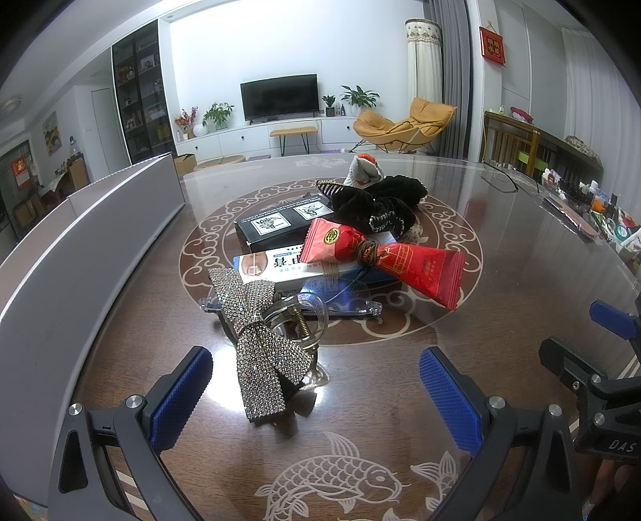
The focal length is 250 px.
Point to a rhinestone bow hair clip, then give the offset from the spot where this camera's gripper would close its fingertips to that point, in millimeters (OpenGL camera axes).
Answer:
(261, 341), offset (-26, 4, 10)

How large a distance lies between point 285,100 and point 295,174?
8.139 ft

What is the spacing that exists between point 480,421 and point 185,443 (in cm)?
15.4

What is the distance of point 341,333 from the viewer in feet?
0.560

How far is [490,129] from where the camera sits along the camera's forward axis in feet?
5.013

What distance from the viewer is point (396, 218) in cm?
21.4

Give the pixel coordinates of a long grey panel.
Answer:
(80, 249)

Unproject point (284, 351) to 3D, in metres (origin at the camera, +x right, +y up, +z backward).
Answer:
(-0.014, -0.035, -0.118)

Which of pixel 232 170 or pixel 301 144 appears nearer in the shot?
pixel 232 170

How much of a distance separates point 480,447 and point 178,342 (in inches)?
7.78

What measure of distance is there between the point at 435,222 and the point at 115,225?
0.383 metres

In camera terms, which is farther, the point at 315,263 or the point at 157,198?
the point at 157,198

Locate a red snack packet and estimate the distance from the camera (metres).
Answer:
[384, 258], 0.163 metres

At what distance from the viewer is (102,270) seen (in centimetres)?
19.4

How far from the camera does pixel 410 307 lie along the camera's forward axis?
181 millimetres

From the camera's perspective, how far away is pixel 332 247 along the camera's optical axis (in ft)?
0.571

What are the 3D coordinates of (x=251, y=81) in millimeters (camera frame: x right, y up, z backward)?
(-665, 2173, -2006)

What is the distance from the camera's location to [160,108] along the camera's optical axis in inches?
77.66

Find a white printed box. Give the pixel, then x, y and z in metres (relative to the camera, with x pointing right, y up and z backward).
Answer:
[277,264], at (-0.027, 0.012, -0.187)

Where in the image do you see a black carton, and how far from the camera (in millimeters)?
(277, 228), 219 millimeters

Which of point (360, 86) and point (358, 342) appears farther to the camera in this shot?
point (360, 86)

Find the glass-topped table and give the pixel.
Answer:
[500, 256]

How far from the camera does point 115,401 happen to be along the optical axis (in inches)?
5.10
